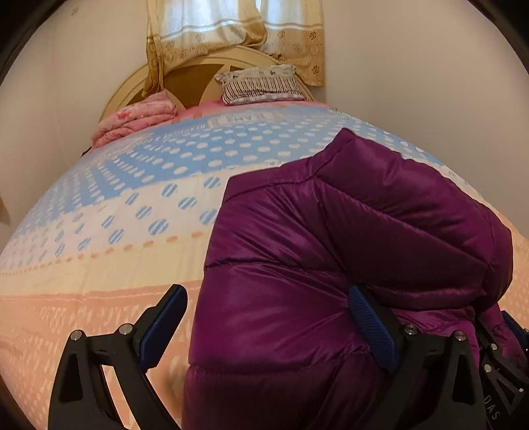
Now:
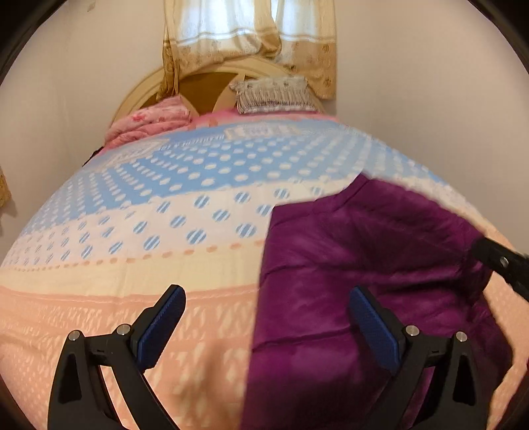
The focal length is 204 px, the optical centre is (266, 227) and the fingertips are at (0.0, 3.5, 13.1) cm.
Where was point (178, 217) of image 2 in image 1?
[144, 208]
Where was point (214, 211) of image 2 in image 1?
[181, 198]
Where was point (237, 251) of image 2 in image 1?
[197, 240]
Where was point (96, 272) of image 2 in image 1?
[65, 270]
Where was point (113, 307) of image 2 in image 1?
[76, 305]
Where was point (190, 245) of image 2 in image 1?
[151, 236]
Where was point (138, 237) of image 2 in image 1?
[105, 232]
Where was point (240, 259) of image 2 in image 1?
[200, 249]
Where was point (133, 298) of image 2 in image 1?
[92, 294]
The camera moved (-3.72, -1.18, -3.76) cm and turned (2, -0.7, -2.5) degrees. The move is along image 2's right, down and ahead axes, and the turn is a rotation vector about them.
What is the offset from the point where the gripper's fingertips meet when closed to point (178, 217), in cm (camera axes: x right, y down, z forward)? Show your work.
Same point in image 1: (144, 208)
Lens distortion: too large to triangulate
Depth ≈ 31.1 cm
Right of the camera ≈ -14.4 cm
Down from the camera ≈ -1.6 cm
Offset = (right, down, depth) - fingertips = (-14.4, -1.6, 31.1) - (0.0, 3.5, 13.1) = (-14.4, -5.1, 18.0) cm
Between the fingers? no
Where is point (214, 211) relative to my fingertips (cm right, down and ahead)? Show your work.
Same point in image 1: (181, 198)
Lens distortion: too large to triangulate
Depth ≈ 32.4 cm
Right of the camera ≈ -8.5 cm
Down from the camera ≈ -2.6 cm
Offset = (right, down, depth) - fingertips = (-8.5, -2.6, 32.4) - (0.0, 3.5, 13.1) = (-8.5, -6.1, 19.3) cm
Between the fingers? no
